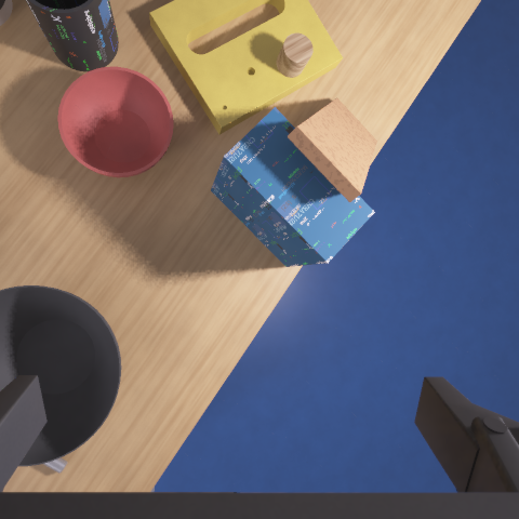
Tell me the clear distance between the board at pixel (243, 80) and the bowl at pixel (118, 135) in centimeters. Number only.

4.1

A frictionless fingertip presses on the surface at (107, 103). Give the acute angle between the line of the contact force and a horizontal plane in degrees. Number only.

46

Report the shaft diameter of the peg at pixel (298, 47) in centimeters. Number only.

3.1

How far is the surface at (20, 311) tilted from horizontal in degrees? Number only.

57

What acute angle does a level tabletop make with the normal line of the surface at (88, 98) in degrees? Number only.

30

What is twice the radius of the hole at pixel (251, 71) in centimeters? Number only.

0.9

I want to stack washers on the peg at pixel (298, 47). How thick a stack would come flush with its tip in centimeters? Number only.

2.8

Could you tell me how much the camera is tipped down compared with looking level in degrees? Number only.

77

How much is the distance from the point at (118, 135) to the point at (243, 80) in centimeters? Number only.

14.3

